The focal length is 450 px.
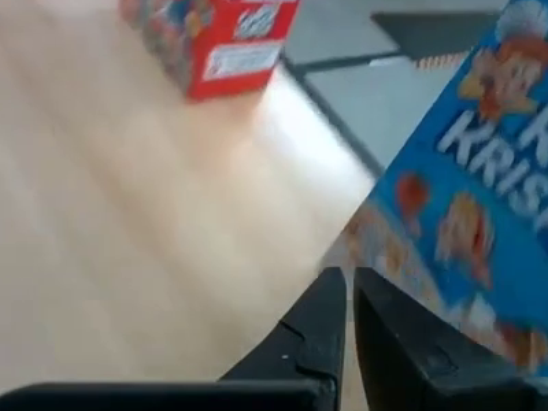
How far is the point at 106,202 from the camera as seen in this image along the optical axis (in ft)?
0.522

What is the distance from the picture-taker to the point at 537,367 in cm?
10.1

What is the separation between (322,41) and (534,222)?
1983 mm

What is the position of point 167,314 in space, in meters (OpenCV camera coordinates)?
(-0.032, 0.034, 0.141)

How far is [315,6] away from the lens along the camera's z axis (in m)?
2.131

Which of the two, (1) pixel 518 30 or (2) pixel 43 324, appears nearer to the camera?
(1) pixel 518 30

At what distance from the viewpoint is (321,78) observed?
1763mm

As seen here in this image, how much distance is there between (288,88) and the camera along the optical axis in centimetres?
22.7

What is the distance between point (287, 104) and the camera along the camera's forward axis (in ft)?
0.719

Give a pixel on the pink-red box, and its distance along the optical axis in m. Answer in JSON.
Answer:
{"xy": [215, 26], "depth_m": 0.172}

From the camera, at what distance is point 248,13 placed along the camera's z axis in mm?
175

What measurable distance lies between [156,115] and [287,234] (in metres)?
0.074

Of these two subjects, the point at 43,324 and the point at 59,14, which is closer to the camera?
the point at 43,324

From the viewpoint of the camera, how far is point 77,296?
0.450 feet

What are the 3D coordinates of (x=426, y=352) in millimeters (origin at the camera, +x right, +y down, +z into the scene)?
(22, 21, 63)

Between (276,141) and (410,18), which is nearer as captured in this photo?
(276,141)

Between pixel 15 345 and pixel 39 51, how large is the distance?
126 millimetres

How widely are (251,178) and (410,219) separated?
8.1 centimetres
